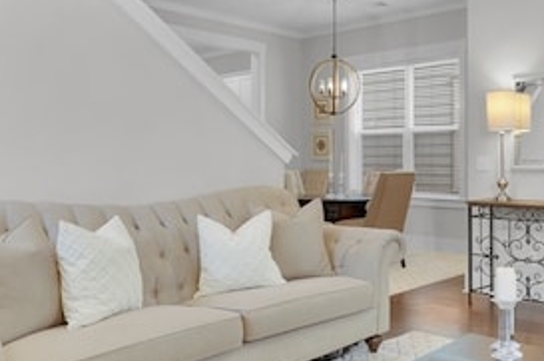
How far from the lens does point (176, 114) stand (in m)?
3.65

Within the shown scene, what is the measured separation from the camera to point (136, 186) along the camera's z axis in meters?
3.49

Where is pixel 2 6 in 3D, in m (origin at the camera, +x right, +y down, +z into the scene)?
(-1.19, -0.81, 3.08)

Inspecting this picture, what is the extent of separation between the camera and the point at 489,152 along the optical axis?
15.1 ft

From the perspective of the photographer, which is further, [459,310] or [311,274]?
[459,310]

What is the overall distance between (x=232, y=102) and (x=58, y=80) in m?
0.99

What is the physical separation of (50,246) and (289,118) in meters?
5.75

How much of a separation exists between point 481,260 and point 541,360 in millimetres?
2867

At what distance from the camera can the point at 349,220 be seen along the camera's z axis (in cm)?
579

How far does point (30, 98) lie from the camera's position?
3.16m

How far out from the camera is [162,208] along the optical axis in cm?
338

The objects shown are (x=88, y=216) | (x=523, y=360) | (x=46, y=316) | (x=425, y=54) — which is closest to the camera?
(x=523, y=360)

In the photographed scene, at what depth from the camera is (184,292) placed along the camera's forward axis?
316 cm

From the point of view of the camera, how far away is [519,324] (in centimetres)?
373

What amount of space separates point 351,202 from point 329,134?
2419 mm

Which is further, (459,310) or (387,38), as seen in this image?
(387,38)

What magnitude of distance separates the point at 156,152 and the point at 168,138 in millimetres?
110

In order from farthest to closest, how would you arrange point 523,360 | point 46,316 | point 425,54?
point 425,54, point 46,316, point 523,360

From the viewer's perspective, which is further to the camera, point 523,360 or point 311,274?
point 311,274

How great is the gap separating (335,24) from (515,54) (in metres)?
3.64

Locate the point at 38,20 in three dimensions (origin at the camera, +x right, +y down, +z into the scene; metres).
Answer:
(-1.07, -0.77, 3.17)

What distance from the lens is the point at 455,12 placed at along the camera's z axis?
6.55 m

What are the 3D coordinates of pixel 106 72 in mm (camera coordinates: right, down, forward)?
(-821, -570, 3375)
